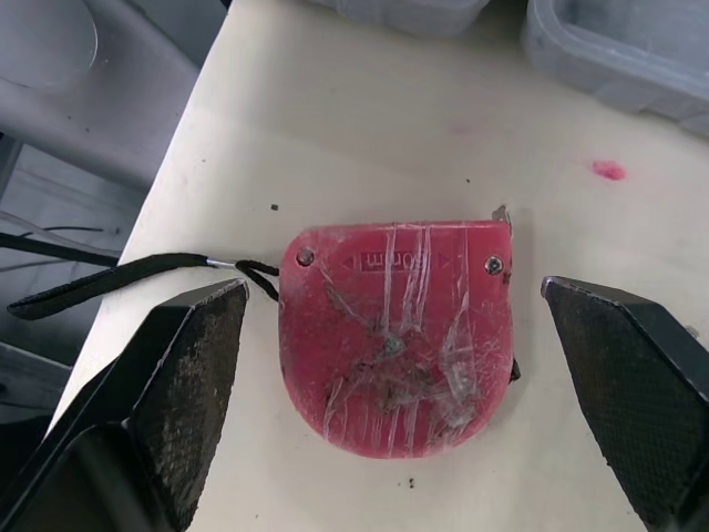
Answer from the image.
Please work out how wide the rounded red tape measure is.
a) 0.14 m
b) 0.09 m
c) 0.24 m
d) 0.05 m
d)

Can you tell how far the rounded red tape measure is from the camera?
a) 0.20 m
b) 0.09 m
b)

